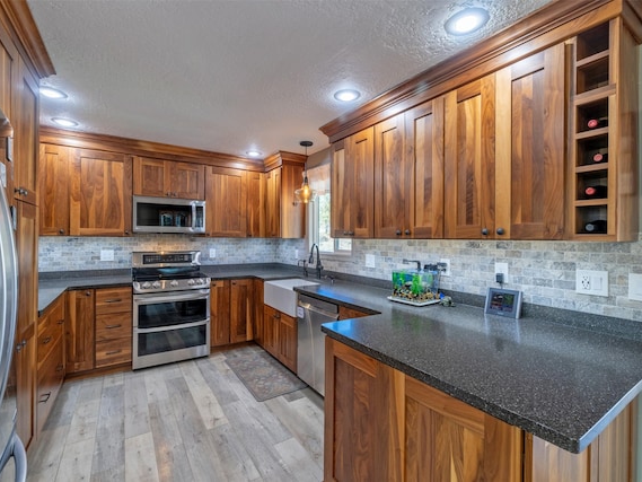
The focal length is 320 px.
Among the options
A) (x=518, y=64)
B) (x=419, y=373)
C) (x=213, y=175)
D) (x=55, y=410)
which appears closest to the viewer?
(x=419, y=373)

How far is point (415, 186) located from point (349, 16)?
40.7 inches

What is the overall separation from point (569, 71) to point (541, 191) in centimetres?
52

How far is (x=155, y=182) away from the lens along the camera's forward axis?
3.57 meters

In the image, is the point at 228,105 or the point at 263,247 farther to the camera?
the point at 263,247

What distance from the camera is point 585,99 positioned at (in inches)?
52.8

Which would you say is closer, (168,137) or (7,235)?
(7,235)

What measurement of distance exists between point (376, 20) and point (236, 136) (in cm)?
205

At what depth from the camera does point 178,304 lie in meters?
3.42

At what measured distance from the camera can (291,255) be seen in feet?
14.4

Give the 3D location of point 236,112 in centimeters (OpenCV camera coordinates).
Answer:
(-69, -105, 262)

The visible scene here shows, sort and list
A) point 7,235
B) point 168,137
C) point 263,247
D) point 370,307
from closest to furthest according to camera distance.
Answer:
point 7,235 < point 370,307 < point 168,137 < point 263,247

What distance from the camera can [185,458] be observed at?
1.97 meters

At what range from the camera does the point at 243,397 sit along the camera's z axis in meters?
2.70

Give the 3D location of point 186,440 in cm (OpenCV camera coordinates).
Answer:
(-90, 134, 214)

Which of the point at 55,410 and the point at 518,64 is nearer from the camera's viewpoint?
the point at 518,64

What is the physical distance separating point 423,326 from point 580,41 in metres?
1.44

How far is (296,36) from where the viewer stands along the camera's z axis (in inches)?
64.4

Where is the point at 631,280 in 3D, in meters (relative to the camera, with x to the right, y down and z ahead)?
(1.36, 0.17, 1.42)

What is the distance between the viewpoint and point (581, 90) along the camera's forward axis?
4.56 feet

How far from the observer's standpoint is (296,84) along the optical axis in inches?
83.9

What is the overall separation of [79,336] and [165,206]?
60.4 inches

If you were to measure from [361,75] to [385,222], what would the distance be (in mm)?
986
